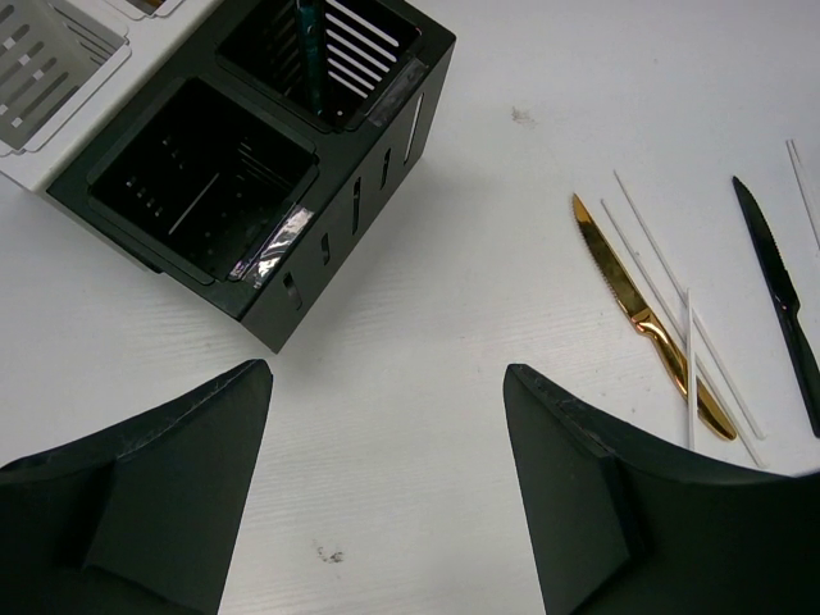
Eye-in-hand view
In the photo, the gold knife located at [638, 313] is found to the right of the gripper.
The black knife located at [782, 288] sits thirty-nine centimetres from the gripper's fingertips.
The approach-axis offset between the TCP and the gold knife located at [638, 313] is sixteen centimetres.
